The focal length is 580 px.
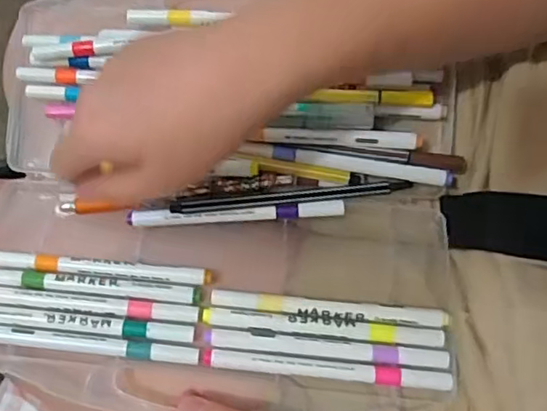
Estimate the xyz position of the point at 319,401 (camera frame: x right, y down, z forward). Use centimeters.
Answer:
(2.5, 10.8, 32.2)

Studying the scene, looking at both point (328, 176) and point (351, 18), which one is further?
point (328, 176)

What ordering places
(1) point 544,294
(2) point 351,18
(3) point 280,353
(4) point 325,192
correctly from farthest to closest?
(4) point 325,192, (3) point 280,353, (1) point 544,294, (2) point 351,18

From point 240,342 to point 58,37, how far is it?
22.9cm

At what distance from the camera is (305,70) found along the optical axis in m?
0.26

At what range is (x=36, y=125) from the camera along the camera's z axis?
1.205 ft

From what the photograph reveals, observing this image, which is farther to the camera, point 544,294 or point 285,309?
point 285,309

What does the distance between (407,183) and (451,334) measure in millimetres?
90

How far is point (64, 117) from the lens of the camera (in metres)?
0.37

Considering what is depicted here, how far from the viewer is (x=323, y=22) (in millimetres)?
250

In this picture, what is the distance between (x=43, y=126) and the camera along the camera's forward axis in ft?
1.21

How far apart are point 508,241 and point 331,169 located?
131 millimetres

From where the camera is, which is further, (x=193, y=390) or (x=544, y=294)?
(x=193, y=390)

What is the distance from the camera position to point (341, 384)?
0.33m

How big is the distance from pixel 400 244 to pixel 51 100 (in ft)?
0.82

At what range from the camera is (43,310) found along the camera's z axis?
0.32 m

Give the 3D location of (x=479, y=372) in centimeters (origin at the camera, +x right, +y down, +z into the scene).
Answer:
(10.7, 8.8, 31.9)

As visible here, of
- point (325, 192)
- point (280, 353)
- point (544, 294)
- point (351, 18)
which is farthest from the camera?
point (325, 192)

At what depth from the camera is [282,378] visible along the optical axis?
12.78 inches

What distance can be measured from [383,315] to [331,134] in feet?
0.36

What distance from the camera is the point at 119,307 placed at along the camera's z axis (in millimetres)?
328

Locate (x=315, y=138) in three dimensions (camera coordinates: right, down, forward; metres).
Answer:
(0.025, -0.040, 0.354)
